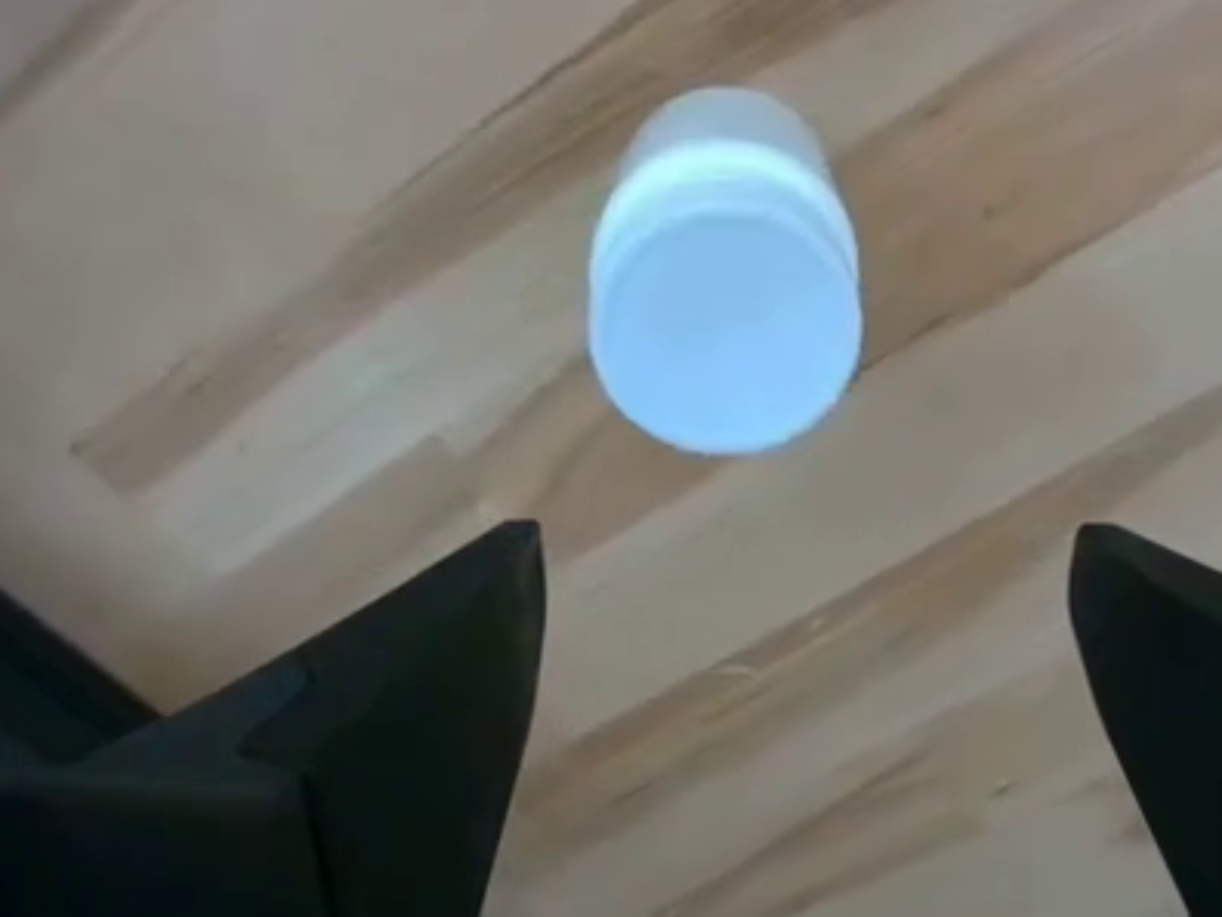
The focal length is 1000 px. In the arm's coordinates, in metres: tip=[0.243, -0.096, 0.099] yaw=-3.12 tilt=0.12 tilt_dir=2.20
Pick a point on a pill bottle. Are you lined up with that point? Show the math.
Pill bottle: at (726, 316)
Spot straight below the gripper: (782, 441)
Gap right in the picture ≈ -0.008 m
Gap up in the picture ≈ 0.018 m
Picture right, in the arm's axes = (cos(yaw), sin(yaw)) = (cos(-3.12), sin(-3.12)) = (-1.000, -0.022)
Picture up, in the arm's axes = (-sin(yaw), cos(yaw)) = (0.022, -1.000)
Move = gap right × picture right + gap up × picture up = -0.008 × (-1.000, -0.022) + 0.018 × (0.022, -1.000) = (0.008, -0.018) m
Target = tip + move = (0.243, -0.096) + (0.008, -0.018) = (0.251, -0.114) m
Distance to move = √(0.008² + (-0.018)²) = 0.01970 m
Lined up (within 0.02 m)? 0.01970 < 0.02, so yes
